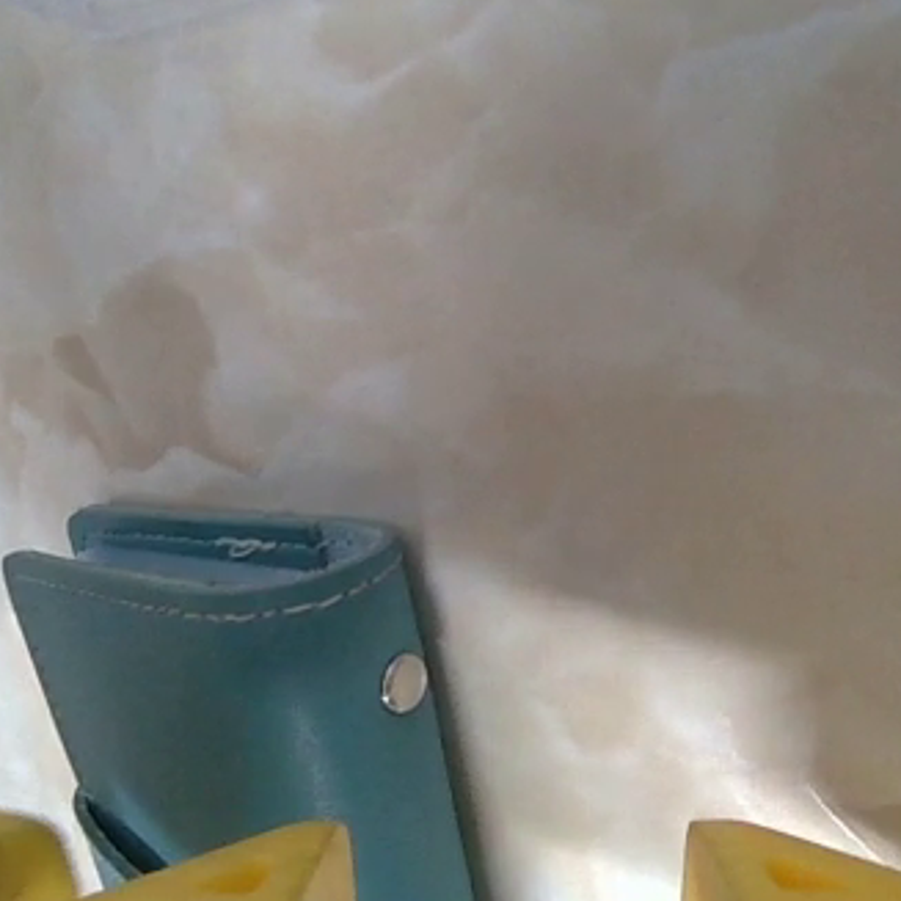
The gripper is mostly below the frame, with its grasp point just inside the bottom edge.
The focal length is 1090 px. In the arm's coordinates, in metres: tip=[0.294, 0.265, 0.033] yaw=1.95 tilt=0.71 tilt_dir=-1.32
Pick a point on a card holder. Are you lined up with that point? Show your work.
Card holder: pixel (252, 728)
Going straight down, the gripper lands at: (663, 751)
Gap right in the image ~ -0.036 m
Gap up in the image ~ -0.001 m
Image right, in the arm's axes = (cos(yaw), sin(yaw)) = (cos(1.95), sin(1.95)) = (-0.370, 0.929)
Image up, in the arm's axes = (-sin(yaw), cos(yaw)) = (-0.929, -0.370)
Move = gap right * image right + gap up * image up = -0.036 * (-0.370, 0.929) + (-0.001) * (-0.929, -0.370) = (0.014, -0.033) m
Target = tip + move = (0.294, 0.265) + (0.014, -0.033) = (0.308, 0.232) m
Length of the move = sqrt(0.014**2 + (-0.033)**2) = 0.036 m
Lined up (within 0.02 m)? 0.036 >= 0.02, so no
